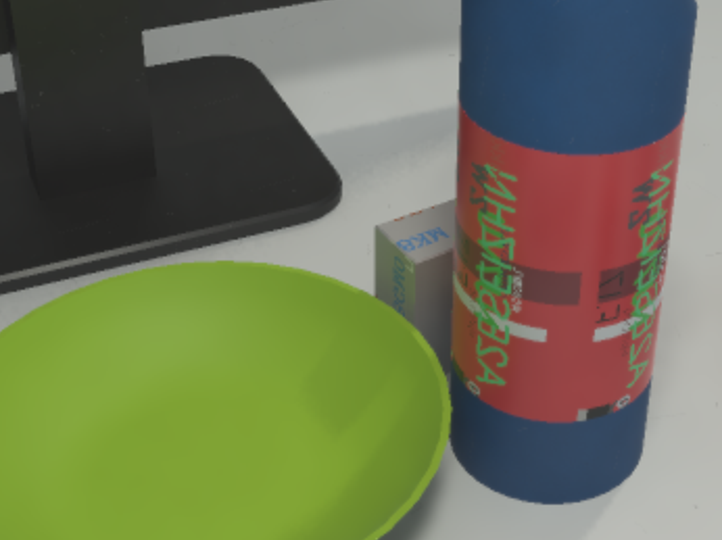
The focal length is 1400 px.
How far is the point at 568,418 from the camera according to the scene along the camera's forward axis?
1.622 feet

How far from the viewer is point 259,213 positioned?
66.1 cm

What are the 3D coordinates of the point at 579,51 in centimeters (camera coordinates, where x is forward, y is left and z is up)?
(41.0, -6.5, 6.5)

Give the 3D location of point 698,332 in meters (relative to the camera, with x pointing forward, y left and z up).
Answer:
(0.599, -0.145, -0.027)

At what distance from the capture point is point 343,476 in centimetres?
52.7

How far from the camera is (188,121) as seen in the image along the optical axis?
0.731 metres

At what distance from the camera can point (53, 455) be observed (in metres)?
0.537

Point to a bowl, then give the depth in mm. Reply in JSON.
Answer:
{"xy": [188, 436], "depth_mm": 548}

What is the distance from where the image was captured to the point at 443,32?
2.745ft

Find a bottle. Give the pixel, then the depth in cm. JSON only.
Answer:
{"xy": [570, 105], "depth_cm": 42.1}

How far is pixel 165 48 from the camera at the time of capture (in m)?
0.821

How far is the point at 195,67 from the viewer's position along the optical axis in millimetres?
780
